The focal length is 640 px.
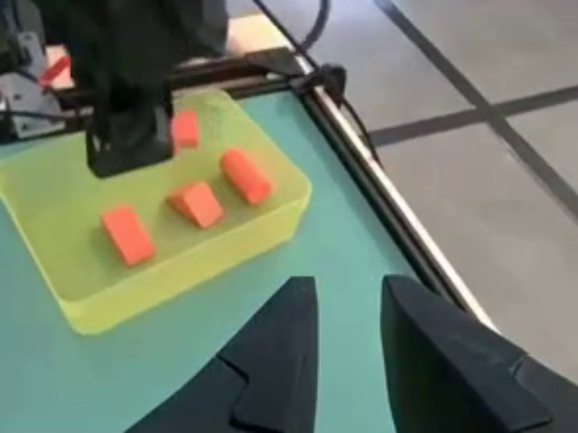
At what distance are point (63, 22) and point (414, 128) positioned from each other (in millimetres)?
1902

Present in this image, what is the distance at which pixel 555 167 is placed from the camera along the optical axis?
2.100 m

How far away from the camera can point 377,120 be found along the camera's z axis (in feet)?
7.097

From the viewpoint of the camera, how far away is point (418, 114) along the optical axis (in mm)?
2214

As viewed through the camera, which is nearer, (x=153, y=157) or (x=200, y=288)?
(x=153, y=157)

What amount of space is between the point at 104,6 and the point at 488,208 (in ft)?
5.789

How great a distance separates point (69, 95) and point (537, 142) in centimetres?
182.5

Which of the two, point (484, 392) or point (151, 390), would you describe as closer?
point (484, 392)

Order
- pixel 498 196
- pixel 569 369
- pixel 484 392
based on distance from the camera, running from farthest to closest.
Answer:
1. pixel 498 196
2. pixel 569 369
3. pixel 484 392

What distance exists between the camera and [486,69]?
245.1 centimetres

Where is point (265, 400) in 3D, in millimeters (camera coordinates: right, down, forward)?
(-2, 19, 66)

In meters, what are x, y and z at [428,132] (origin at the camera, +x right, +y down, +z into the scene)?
(0.472, -0.286, 2.153)

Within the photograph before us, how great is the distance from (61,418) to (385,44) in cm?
222.6

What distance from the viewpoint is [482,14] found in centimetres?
273.6

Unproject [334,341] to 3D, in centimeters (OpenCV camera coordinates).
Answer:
(4.1, 11.4, 58.4)

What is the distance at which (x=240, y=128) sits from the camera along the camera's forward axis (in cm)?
69.7

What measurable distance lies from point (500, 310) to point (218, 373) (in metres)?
1.720

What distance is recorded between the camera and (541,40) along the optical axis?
2.643 m

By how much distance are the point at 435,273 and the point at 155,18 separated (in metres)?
0.401

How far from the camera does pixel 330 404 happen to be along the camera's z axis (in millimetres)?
543

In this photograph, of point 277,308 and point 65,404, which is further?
point 65,404

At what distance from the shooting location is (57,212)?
25.62 inches

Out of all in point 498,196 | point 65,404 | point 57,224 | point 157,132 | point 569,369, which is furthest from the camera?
point 498,196
